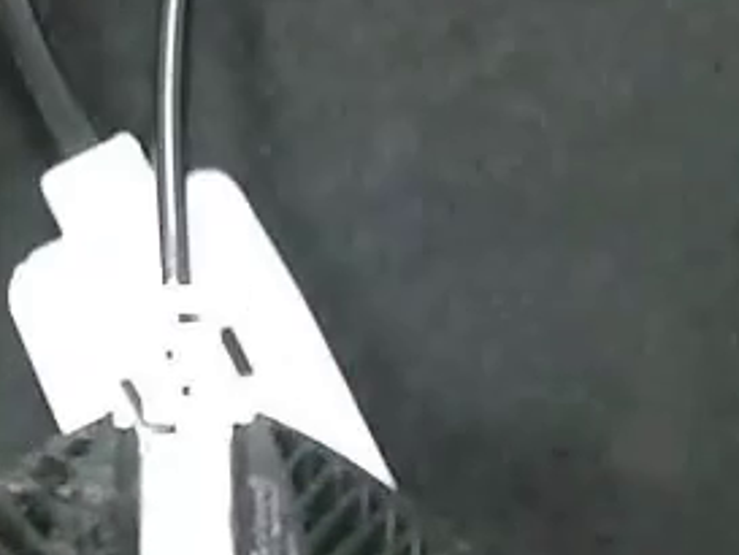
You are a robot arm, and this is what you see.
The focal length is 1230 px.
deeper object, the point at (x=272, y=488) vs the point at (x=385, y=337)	the point at (x=385, y=337)
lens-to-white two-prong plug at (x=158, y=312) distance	131 millimetres
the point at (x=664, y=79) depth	152 millimetres
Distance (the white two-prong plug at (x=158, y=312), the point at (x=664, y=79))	68 millimetres
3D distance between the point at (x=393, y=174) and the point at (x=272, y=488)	45 millimetres
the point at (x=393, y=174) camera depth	148 millimetres
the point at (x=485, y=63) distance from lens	148 millimetres
